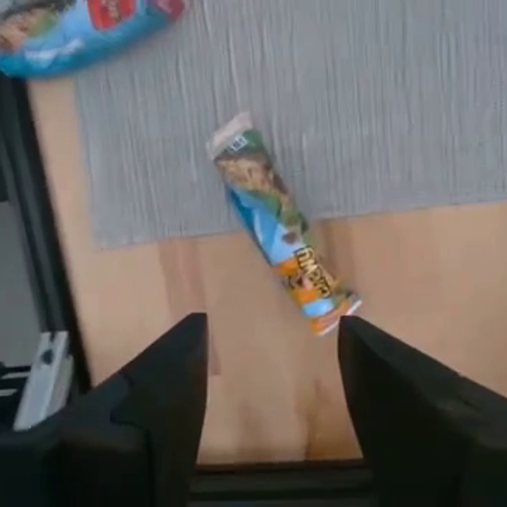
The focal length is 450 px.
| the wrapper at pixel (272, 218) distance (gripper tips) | 15 cm. |
